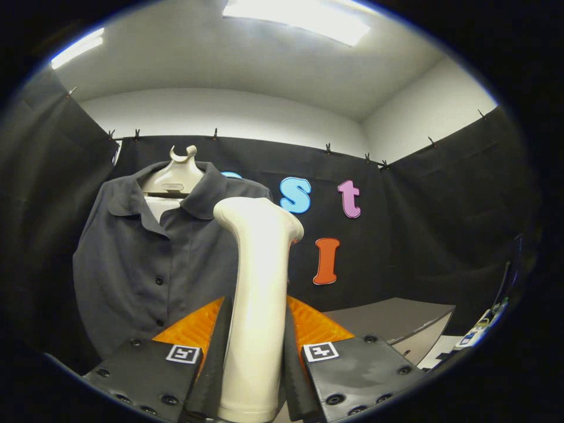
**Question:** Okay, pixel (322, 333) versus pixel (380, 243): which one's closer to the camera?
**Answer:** Pixel (322, 333).

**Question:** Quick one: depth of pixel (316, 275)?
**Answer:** About 1.08m from the camera.

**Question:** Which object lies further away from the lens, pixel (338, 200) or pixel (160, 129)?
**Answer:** Pixel (160, 129) is farther.

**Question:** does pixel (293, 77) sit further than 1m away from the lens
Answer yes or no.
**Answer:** yes

